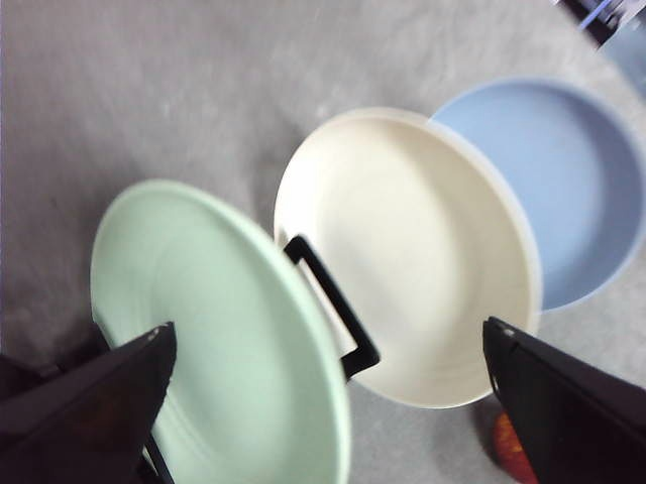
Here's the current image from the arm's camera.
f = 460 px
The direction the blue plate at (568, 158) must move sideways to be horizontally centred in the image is left.
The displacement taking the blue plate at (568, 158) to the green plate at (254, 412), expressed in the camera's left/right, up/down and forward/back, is 23.4 cm left, 15.6 cm down and 14.5 cm back.
